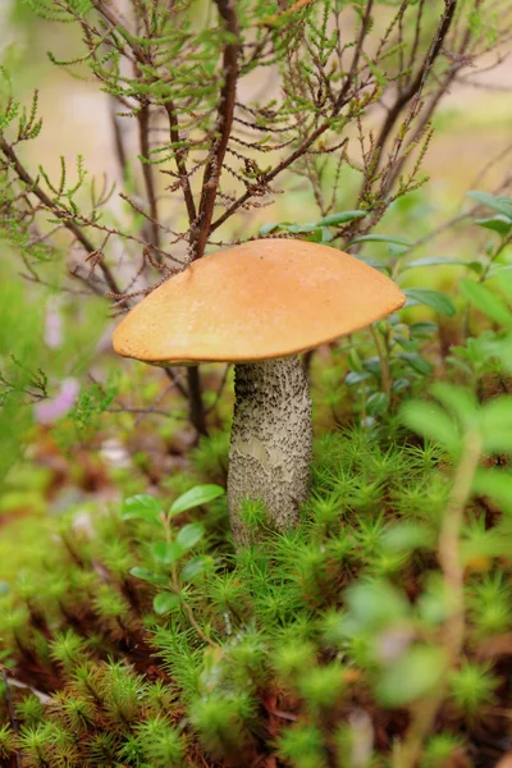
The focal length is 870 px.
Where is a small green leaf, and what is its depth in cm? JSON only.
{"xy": [411, 676], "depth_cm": 20.8}
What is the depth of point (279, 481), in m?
0.330
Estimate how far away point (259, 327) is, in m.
0.274
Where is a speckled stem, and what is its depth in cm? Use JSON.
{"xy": [270, 442], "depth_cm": 32.7}
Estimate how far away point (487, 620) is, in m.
0.242
